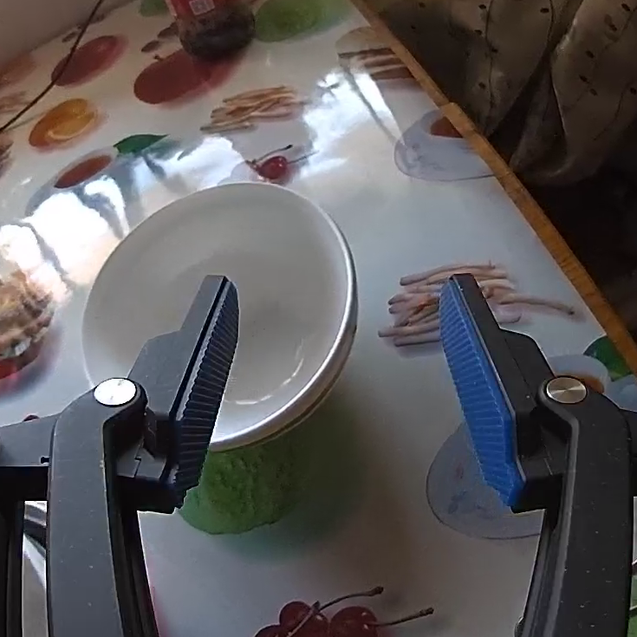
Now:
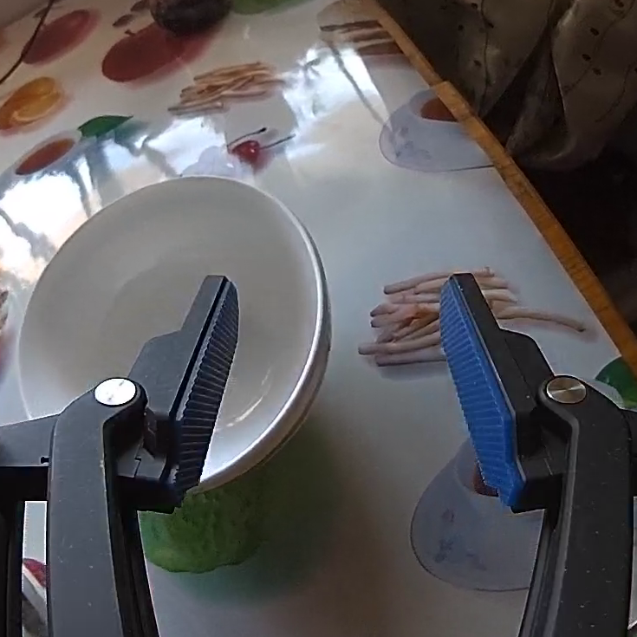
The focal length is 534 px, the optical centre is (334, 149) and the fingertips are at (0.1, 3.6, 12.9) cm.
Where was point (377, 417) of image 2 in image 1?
[396, 389]
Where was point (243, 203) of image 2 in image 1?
[282, 205]
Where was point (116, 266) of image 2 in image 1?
[164, 264]
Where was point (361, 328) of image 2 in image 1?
[381, 314]
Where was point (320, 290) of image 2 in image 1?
[350, 278]
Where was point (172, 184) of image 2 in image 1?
[215, 191]
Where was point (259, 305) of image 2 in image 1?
[288, 295]
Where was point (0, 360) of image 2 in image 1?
[45, 356]
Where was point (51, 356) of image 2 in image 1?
[109, 347]
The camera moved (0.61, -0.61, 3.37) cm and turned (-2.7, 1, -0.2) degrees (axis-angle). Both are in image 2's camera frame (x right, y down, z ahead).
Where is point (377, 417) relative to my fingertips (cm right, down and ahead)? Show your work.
Match in image 1: (396, 389)
Lens distortion: large, but it has little effect on this depth
Without the rotation = (396, 389) rotated by (2.7, -1, 0.2) degrees = (385, 359)
Parallax in y = 359 - 417 = -58 px
Pixels from centre = 359 - 149 = 210 px
Depth = (focal length * move down - pixels from centre * move ahead) / parallax = (534 * (-0.61) - 210 * 3.37) / (-58) = (-325.74 - 707.7) / (-58) = -1033.44 / (-58) = 17.8 cm
Right of the camera ≈ 1.6 cm
Down from the camera ≈ 9.8 cm
Offset = (right, down, depth) - fingertips = (1.6, 9.8, 17.8) - (0.1, 3.6, 12.9) = (1.5, 6.2, 4.9) cm
If I closed now, would that point be between the fingertips? no
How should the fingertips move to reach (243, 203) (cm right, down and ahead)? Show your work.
Match in image 1: (282, 205)
Lens distortion: small
Without the rotation = (282, 205) rotated by (2.7, -1, 0.2) degrees = (273, 180)
Parallax in x = 273 - 243 = 30 px
Pixels from centre = 273 - 334 = -61 px
Depth = (focal length * move right - pixels from centre * move ahead) / parallax = (534 * 0.61 - (-61) * 3.37) / 30 = (325.74 - (-205.57)) / 30 = 531.31 / 30 = 17.7 cm
Right of the camera = (x - centre x) * depth / focal length = (243 - 334) * 17.7 / 534 = -3.0 cm
Down from the camera = (y - centre y) * depth / focal length = (203 - 149) * 17.7 / 534 = 1.8 cm
Offset = (right, down, depth) - fingertips = (-3.0, 1.8, 17.7) - (0.1, 3.6, 12.9) = (-3.1, -1.8, 4.8) cm
If I closed now, would that point be between the fingertips? no
